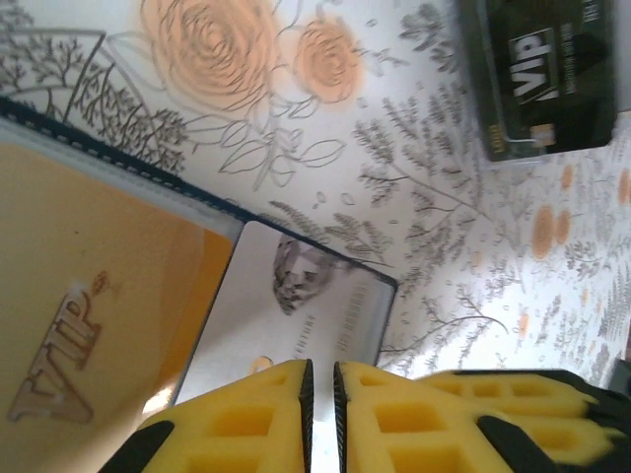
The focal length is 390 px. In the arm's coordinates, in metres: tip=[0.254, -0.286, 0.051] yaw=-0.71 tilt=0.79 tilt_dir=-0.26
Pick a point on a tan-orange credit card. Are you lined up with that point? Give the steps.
Tan-orange credit card: at (90, 286)
Going straight down, the gripper lands at: (256, 340)
Error right in the picture ≈ -0.043 m
Error up in the picture ≈ 0.025 m
Picture right, in the arm's axes = (cos(yaw), sin(yaw)) = (cos(-0.71), sin(-0.71)) = (0.758, -0.652)
Picture up, in the arm's axes = (-sin(yaw), cos(yaw)) = (0.652, 0.758)
Move = error right * picture right + error up * picture up = -0.043 * (0.758, -0.652) + 0.025 * (0.652, 0.758) = (-0.016, 0.047) m
New position = tip + move = (0.254, -0.286) + (-0.016, 0.047) = (0.238, -0.239) m
Length of the move = sqrt((-0.016)^2 + 0.047^2) = 0.050 m
Lined up (within 0.02 m)? 0.050 >= 0.02, so no
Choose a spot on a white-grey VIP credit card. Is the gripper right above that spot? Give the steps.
White-grey VIP credit card: at (307, 306)
Going straight down, the gripper lands at: (256, 340)
Error right in the picture ≈ 0.020 m
Error up in the picture ≈ 0.006 m
Picture right, in the arm's axes = (cos(yaw), sin(yaw)) = (cos(-0.71), sin(-0.71)) = (0.758, -0.652)
Picture up, in the arm's axes = (-sin(yaw), cos(yaw)) = (0.652, 0.758)
Move = error right * picture right + error up * picture up = 0.020 * (0.758, -0.652) + 0.006 * (0.652, 0.758) = (0.019, -0.008) m
New position = tip + move = (0.254, -0.286) + (0.019, -0.008) = (0.273, -0.294) m
Length of the move = sqrt(0.019^2 + (-0.008)^2) = 0.021 m
Lined up (within 0.02 m)? 0.021 >= 0.02, so no
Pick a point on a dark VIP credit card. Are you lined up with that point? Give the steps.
Dark VIP credit card: at (547, 74)
Going straight down, the gripper lands at: (256, 340)
Error right in the picture ≈ 0.135 m
Error up in the picture ≈ 0.093 m
Picture right, in the arm's axes = (cos(yaw), sin(yaw)) = (cos(-0.71), sin(-0.71)) = (0.758, -0.652)
Picture up, in the arm's axes = (-sin(yaw), cos(yaw)) = (0.652, 0.758)
Move = error right * picture right + error up * picture up = 0.135 * (0.758, -0.652) + 0.093 * (0.652, 0.758) = (0.163, -0.018) m
New position = tip + move = (0.254, -0.286) + (0.163, -0.018) = (0.417, -0.304) m
Length of the move = sqrt(0.163^2 + (-0.018)^2) = 0.164 m
Lined up (within 0.02 m)? 0.164 >= 0.02, so no
